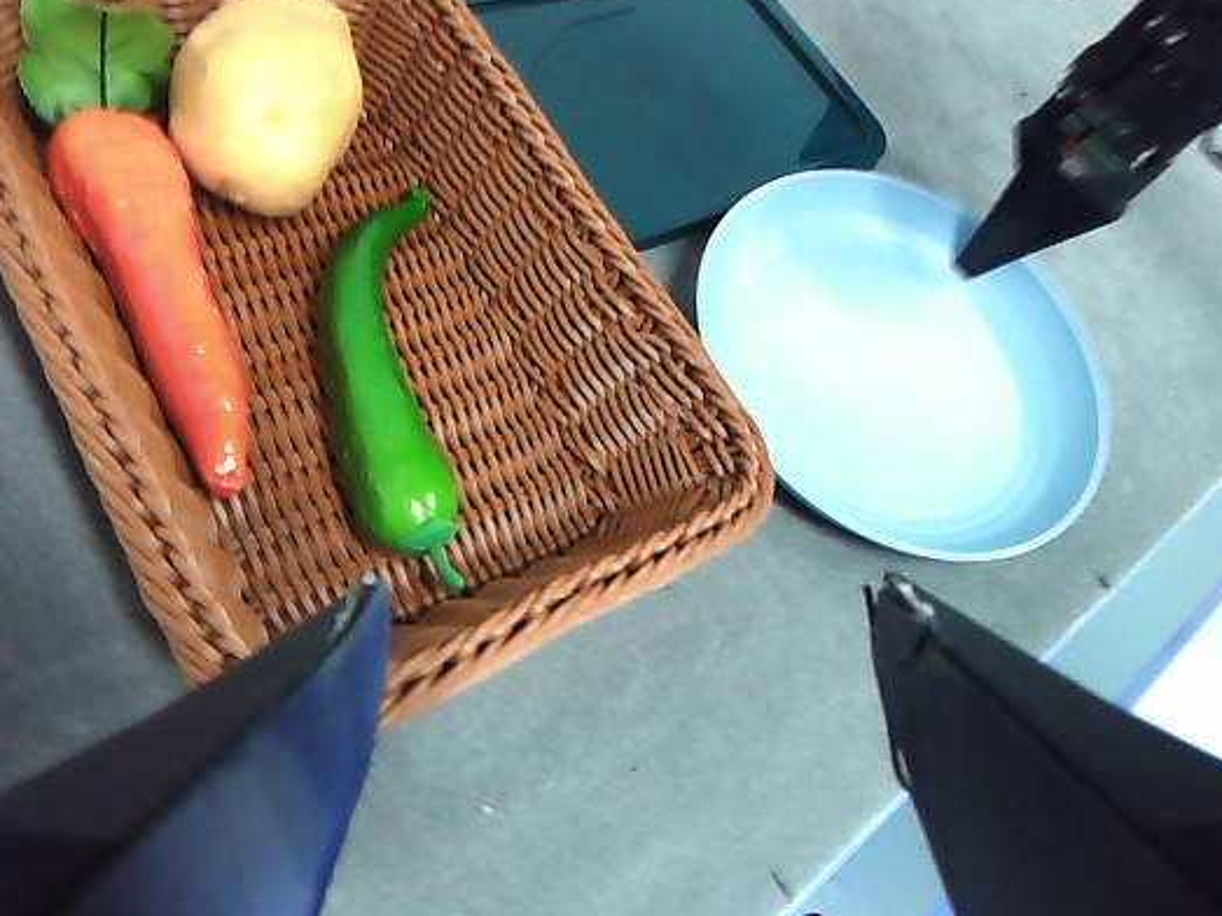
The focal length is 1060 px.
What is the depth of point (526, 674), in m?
0.350
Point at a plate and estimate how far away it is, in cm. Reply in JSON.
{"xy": [900, 377], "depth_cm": 49.1}
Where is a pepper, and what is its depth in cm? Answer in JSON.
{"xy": [379, 386], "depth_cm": 33.6}
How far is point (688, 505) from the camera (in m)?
0.354
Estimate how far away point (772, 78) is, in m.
0.576
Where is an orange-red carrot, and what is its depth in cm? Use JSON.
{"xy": [150, 283], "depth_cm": 32.6}
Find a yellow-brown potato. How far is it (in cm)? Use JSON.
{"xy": [267, 99], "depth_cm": 35.2}
